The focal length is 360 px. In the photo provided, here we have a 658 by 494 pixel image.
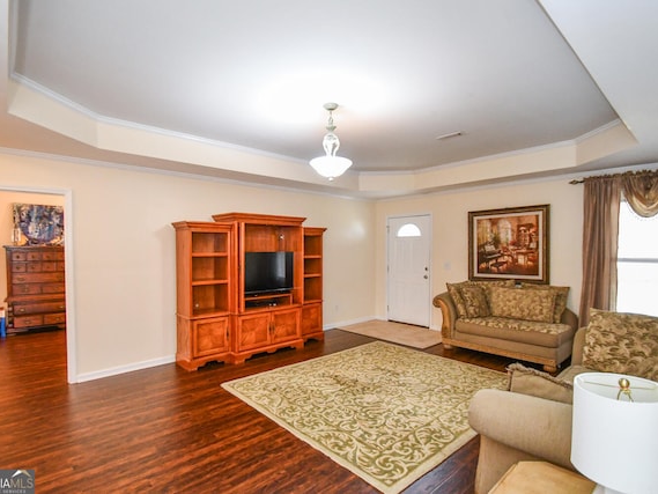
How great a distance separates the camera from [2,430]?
292cm

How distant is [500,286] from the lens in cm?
534

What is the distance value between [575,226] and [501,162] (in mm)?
1313

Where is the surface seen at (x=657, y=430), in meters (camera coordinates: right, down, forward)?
(0.98, 0.55, 1.08)

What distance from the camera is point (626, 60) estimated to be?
201 centimetres

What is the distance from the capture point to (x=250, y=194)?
554 centimetres

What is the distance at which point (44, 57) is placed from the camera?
248 cm

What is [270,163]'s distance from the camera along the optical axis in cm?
507

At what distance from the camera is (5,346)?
17.8ft

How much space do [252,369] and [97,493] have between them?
2261 mm

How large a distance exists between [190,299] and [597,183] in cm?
533

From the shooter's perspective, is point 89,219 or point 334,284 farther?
point 334,284

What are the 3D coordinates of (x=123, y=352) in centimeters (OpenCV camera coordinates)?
(-246, 126, 436)

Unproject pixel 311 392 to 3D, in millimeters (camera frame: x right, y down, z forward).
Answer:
(-176, 1478, 3689)

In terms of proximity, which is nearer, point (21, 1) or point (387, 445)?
point (21, 1)

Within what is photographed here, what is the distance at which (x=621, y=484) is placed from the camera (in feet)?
3.62

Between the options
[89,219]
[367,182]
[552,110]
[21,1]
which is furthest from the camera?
[367,182]

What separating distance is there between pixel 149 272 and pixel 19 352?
8.01 feet

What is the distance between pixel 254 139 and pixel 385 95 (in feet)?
6.14

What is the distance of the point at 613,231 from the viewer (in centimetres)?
451

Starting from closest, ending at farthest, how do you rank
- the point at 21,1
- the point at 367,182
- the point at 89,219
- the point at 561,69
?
the point at 21,1
the point at 561,69
the point at 89,219
the point at 367,182

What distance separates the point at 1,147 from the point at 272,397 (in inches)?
143
